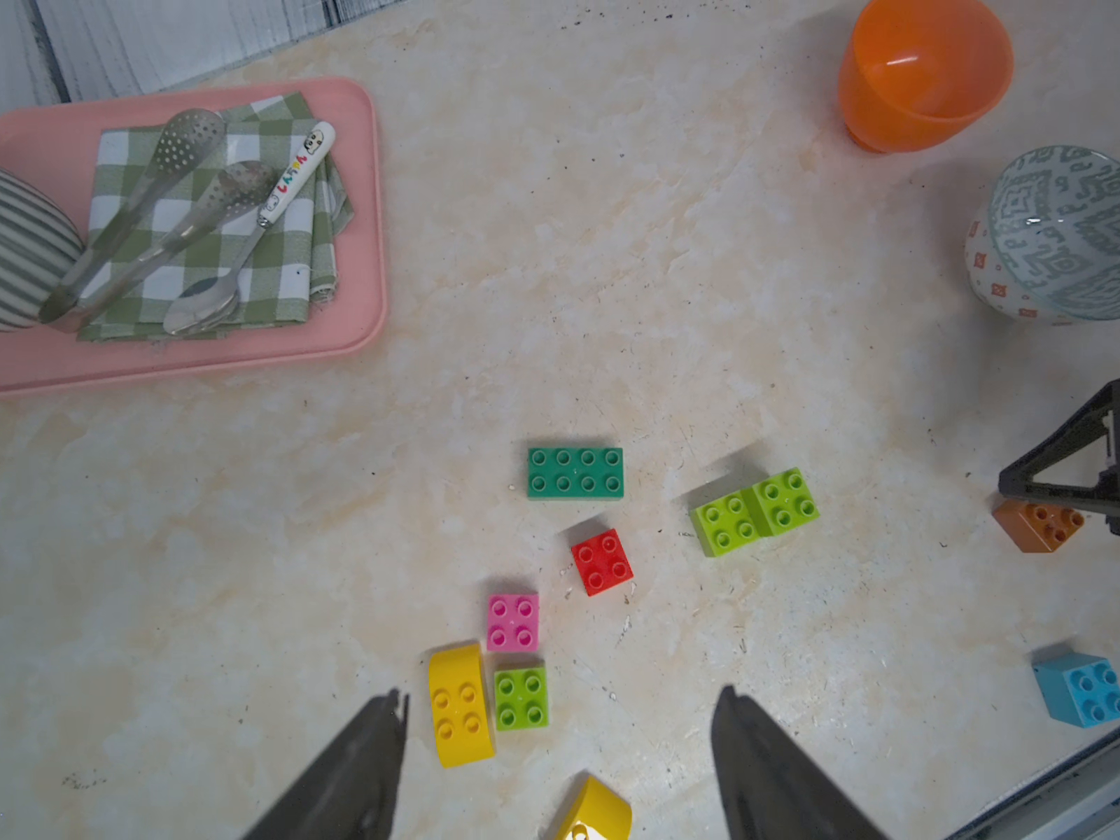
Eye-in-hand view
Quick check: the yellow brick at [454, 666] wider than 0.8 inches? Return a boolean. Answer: true
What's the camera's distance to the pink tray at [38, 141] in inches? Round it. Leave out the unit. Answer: 14
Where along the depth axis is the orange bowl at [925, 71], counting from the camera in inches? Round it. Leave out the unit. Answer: 14
